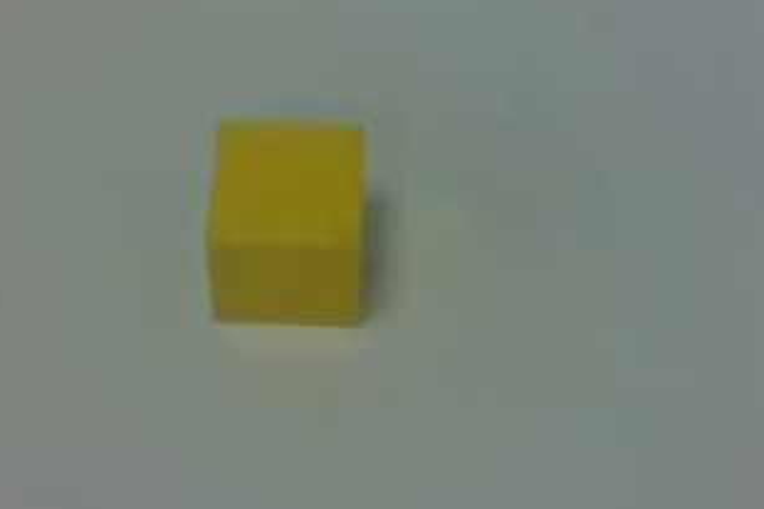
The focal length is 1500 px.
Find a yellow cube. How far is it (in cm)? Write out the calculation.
Location: (285, 216)
Endpoints: (285, 124), (285, 322)
Size in the image = 322 - 124 = 198 px
True size ≈ 5.3 cm
Depth = focal length * true size / size in the image = 1500 * 5.3 / 198 = 40.2 cm
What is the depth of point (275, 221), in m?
0.38
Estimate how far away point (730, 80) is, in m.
0.46
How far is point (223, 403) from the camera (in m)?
0.39
